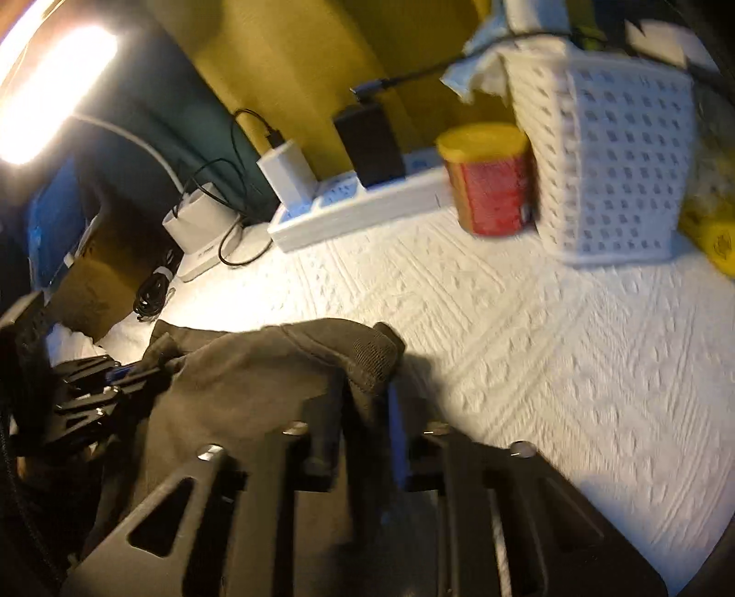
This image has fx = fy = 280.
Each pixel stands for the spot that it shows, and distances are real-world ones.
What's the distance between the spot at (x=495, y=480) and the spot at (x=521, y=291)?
Around 4.0 inches

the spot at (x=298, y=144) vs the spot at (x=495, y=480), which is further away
The spot at (x=298, y=144)

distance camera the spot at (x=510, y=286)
Around 5.5 inches

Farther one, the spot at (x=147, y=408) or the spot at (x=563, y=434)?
The spot at (x=147, y=408)

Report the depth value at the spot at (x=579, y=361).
Around 3.9 inches

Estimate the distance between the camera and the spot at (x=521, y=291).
Around 5.3 inches

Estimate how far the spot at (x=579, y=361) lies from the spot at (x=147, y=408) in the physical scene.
Around 11.4 inches

